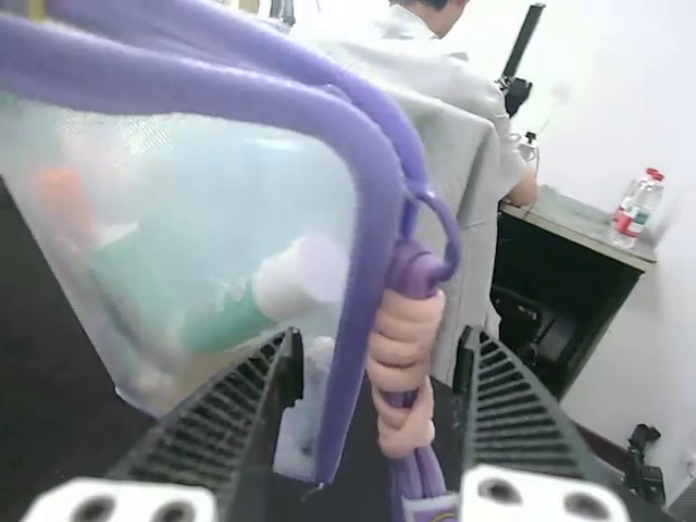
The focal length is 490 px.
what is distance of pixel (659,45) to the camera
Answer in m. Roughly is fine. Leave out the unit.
1.5
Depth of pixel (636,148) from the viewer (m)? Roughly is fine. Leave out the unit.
1.5
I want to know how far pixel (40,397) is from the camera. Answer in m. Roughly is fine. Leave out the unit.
0.3
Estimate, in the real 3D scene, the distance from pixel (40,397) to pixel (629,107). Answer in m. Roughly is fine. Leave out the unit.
1.7
